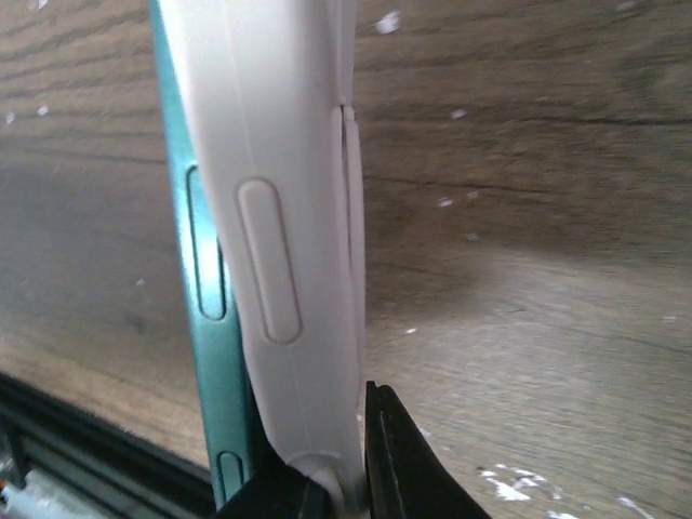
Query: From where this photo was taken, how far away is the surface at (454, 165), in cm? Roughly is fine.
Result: About 13 cm
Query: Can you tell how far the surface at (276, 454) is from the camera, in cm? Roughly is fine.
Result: About 6 cm
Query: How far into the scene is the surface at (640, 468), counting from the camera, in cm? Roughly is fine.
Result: About 13 cm
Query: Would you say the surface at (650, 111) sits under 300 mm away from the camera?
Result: Yes
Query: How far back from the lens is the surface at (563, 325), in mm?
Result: About 131 mm
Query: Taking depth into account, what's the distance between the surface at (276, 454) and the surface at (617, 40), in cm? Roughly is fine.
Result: About 12 cm
